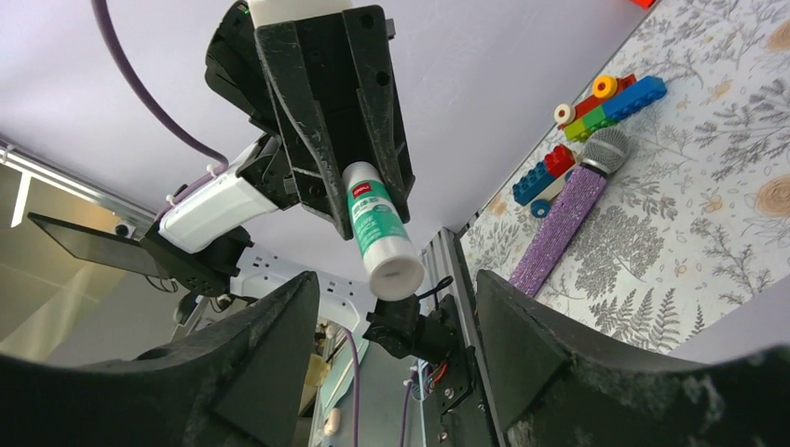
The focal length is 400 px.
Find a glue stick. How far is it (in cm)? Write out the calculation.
Pixel: (396, 270)
Edge pixels: (356, 240), (401, 221)
Size in the image = sqrt((401 - 356)**2 + (240 - 221)**2) = 49 px
Physical size ~ 1.8 cm
Depth = focal length * physical size / size in the image = 400 * 1.8 / 49 = 14.7 cm
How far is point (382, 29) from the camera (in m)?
0.21
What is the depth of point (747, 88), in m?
0.39
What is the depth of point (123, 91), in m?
0.71
